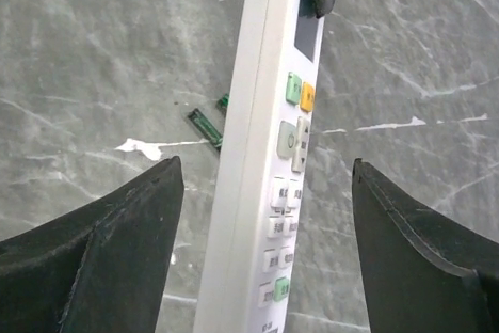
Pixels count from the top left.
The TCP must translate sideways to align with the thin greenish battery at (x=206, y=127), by 5.6 cm to the left.
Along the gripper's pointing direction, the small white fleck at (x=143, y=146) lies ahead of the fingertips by 12.3 cm.
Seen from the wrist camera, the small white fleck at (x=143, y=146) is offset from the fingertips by 9.9 cm to the left.
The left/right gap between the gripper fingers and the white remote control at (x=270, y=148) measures 0.2 cm to the right.
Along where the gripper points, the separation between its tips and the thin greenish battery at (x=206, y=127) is 14.9 cm.
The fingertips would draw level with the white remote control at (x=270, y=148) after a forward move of 0.6 cm.
